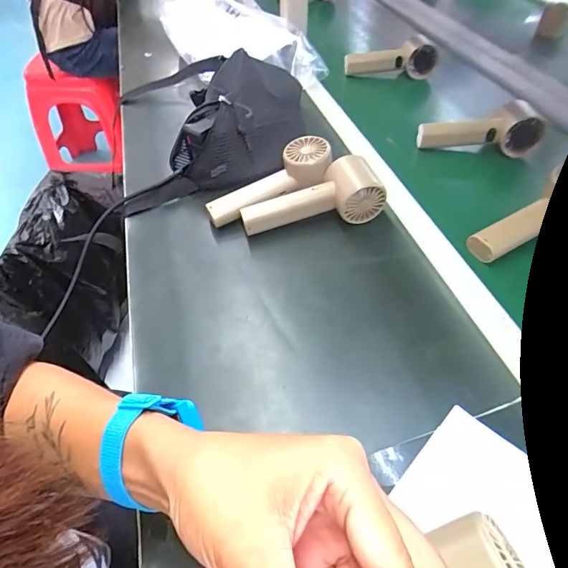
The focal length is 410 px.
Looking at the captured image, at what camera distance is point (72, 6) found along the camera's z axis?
1.216 m

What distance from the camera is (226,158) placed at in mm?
512

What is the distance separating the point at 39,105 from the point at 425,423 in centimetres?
167.8

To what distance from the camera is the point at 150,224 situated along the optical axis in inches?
19.61

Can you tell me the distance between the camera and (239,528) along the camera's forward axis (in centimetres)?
14.3

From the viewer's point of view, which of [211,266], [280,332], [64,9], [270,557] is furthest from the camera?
[64,9]

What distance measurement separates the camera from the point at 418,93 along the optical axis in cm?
74.4

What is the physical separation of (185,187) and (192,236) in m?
0.079

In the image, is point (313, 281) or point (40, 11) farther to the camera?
point (40, 11)

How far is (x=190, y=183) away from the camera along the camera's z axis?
52.4cm

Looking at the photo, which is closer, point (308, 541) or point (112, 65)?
point (308, 541)

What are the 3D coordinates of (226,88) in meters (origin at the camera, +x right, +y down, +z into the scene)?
(-0.081, -0.274, 0.575)

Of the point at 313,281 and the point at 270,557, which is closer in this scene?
the point at 270,557

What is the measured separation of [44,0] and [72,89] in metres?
0.246

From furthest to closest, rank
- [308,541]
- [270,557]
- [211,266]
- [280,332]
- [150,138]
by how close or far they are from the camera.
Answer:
[150,138]
[211,266]
[280,332]
[308,541]
[270,557]

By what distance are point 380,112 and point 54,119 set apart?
1290mm

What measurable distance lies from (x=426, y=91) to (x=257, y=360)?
626 mm

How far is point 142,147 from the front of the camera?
77.0cm

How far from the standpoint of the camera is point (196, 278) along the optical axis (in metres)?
0.443

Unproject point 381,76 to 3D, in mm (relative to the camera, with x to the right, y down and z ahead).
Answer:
(177, -378, 747)

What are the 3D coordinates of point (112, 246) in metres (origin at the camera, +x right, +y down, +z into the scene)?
(-0.218, -0.048, 0.519)

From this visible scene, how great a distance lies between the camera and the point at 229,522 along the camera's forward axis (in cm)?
14.5

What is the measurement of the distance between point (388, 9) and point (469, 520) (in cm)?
112.4
